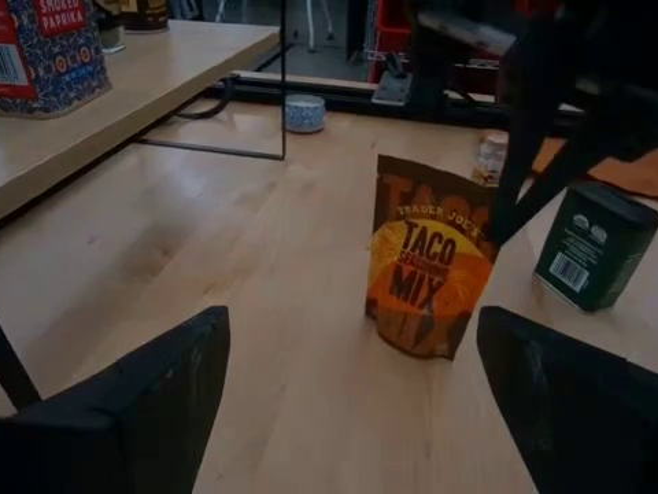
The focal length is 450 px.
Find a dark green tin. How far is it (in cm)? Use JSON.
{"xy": [606, 225], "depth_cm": 30.9}
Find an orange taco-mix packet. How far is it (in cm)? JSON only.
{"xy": [432, 253], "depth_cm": 24.3}
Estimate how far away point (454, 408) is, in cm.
27.1
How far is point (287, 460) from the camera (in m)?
0.24
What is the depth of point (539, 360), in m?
0.08
